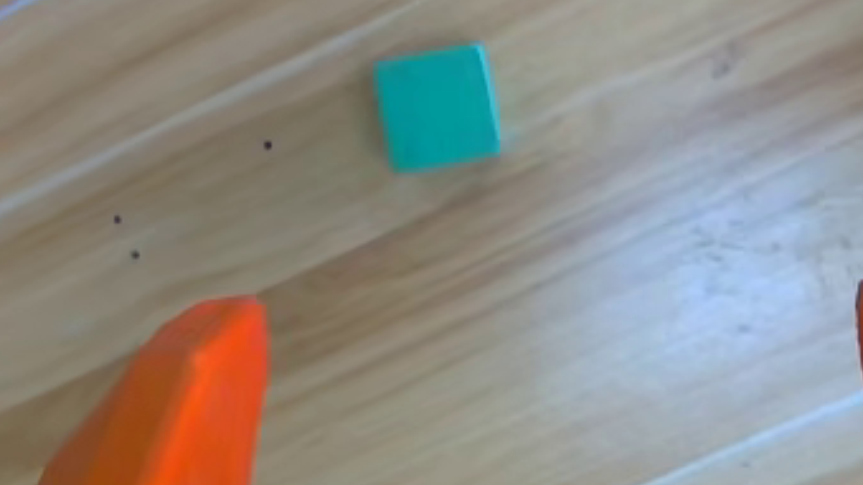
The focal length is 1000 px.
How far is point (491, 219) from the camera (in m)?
0.400
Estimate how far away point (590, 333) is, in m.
0.407
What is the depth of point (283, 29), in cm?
39.0
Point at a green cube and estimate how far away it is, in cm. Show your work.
Position in the image: (435, 110)
Endpoints: (378, 120), (495, 97)
Size in pixels = √((495 - 378)² + (120 - 97)²) = 119 px
Physical size ≈ 4.2 cm
Distance = focal length · physical size / size in pixels = 1000 · 4.2 / 119 = 35.3 cm
